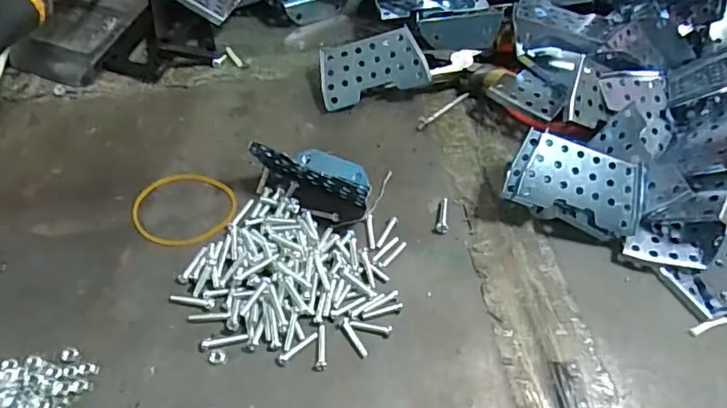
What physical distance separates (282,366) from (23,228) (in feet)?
0.556

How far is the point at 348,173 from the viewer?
0.337m

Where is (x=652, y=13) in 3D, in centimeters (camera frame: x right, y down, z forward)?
(21.1, -13.9, 39.7)

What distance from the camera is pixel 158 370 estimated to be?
0.268 metres

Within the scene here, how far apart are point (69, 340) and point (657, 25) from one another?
1.411 ft

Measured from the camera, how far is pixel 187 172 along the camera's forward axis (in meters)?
0.337

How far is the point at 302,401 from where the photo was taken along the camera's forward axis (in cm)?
26.3

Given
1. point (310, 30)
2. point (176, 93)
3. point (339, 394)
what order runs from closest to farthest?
point (339, 394) → point (176, 93) → point (310, 30)

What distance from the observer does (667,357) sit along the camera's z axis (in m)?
0.289

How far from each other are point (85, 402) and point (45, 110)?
19.9 centimetres

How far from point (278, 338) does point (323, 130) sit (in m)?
0.146

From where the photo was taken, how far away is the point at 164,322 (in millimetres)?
280

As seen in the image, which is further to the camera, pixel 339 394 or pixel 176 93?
pixel 176 93

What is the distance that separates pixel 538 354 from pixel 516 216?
0.287 ft

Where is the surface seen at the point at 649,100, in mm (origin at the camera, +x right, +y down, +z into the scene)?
(187, -68, 355)

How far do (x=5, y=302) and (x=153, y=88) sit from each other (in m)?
0.165

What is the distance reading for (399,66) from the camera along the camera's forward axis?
1.222ft

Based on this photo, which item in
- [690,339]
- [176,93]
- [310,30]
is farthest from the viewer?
[310,30]

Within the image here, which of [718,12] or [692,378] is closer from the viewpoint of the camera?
[692,378]

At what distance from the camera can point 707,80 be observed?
38.2 cm

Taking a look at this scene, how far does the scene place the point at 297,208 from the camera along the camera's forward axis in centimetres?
32.1

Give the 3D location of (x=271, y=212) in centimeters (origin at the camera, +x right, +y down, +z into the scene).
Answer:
(-5.4, 0.5, 31.7)

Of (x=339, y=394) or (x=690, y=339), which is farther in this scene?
(x=690, y=339)
